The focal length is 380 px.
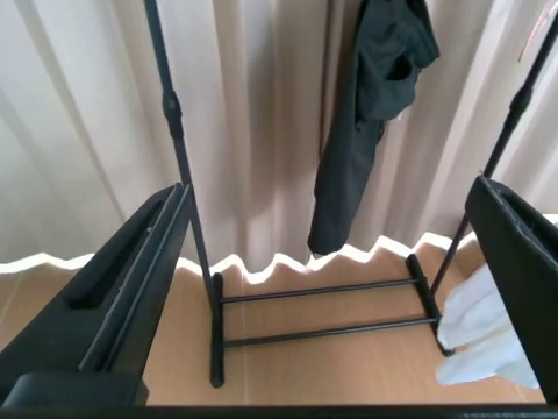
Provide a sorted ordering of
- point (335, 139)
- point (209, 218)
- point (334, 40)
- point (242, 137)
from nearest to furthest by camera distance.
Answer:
1. point (335, 139)
2. point (334, 40)
3. point (242, 137)
4. point (209, 218)

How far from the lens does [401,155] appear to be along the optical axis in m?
1.246

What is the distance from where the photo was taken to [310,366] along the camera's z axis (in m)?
1.228

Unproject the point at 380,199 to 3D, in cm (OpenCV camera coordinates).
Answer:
(35.9, -3.6, 132.7)

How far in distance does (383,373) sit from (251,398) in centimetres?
41.9

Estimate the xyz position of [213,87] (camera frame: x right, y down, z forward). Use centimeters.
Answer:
(-16.6, -31.2, 99.2)

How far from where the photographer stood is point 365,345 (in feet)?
4.168

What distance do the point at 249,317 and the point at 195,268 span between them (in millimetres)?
297

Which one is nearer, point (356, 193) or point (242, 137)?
point (356, 193)

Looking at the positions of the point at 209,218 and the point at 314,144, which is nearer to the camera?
the point at 314,144

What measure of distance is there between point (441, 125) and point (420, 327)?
2.277ft

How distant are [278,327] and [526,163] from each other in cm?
103.5

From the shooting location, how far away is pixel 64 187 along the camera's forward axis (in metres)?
1.216

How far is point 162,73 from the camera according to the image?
27.86 inches

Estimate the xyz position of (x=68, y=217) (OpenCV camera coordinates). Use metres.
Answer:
(-0.701, 0.025, 1.314)

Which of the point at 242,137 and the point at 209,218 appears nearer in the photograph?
the point at 242,137

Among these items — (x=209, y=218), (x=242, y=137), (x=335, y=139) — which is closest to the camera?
(x=335, y=139)

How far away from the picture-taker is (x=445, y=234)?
1.531 metres

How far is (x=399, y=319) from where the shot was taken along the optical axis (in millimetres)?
1331

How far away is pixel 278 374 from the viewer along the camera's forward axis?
3.969 feet

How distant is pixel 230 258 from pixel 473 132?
0.985m

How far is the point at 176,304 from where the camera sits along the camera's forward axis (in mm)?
1410

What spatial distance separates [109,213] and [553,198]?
162.6cm
